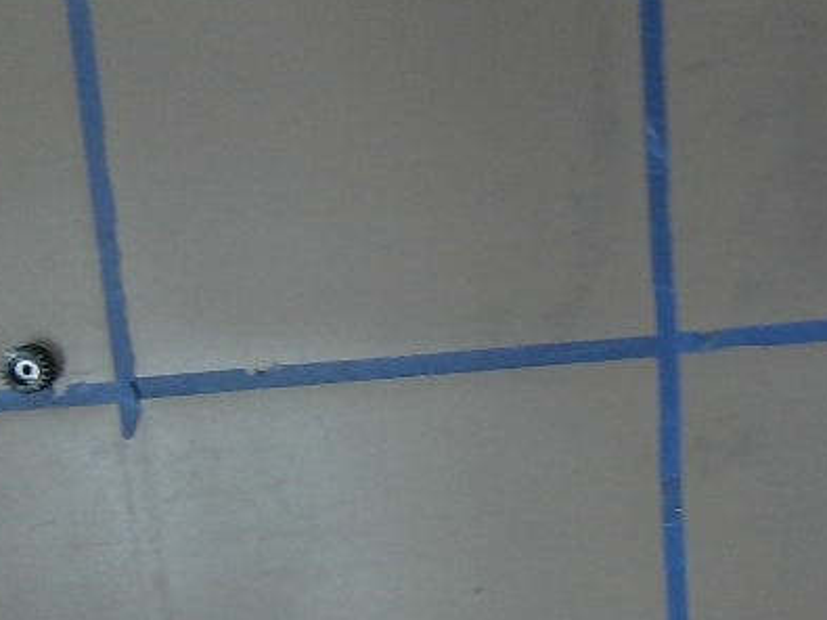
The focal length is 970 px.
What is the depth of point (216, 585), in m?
0.46
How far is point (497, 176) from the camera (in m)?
0.43
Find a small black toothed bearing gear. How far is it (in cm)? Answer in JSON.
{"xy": [32, 363], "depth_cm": 43.4}
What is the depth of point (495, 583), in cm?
46.2
